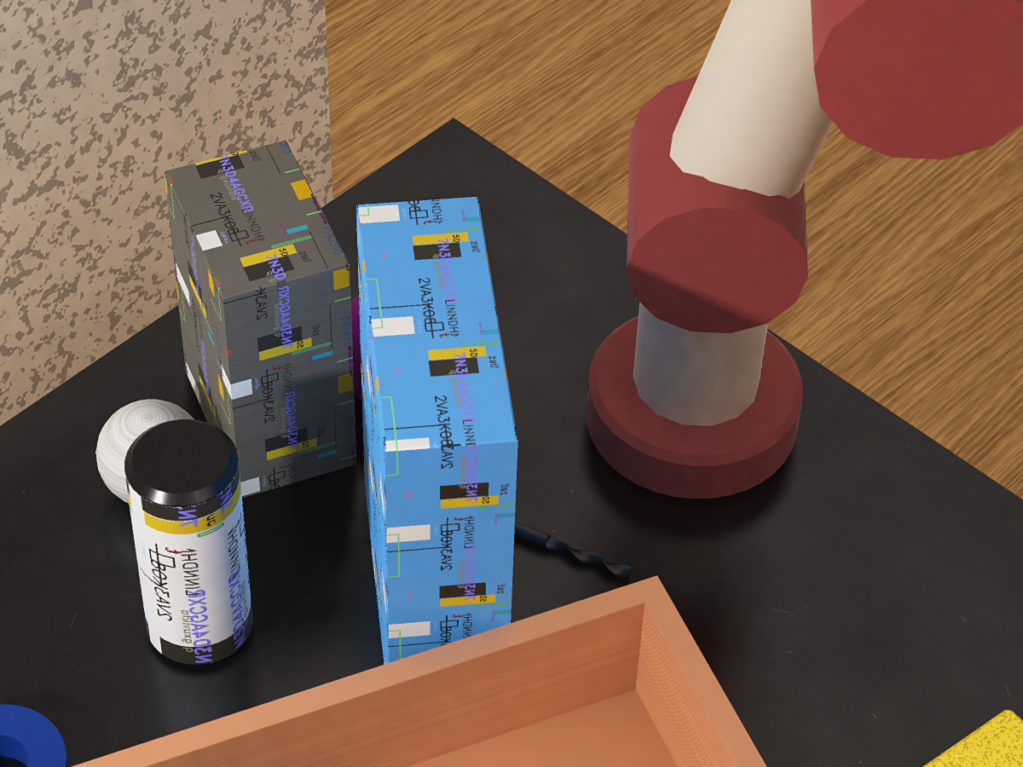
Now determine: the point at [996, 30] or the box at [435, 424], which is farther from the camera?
The box at [435, 424]
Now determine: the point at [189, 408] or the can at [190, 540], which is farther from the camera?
The point at [189, 408]
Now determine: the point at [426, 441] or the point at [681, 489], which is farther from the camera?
The point at [681, 489]
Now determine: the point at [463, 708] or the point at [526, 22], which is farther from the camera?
The point at [526, 22]
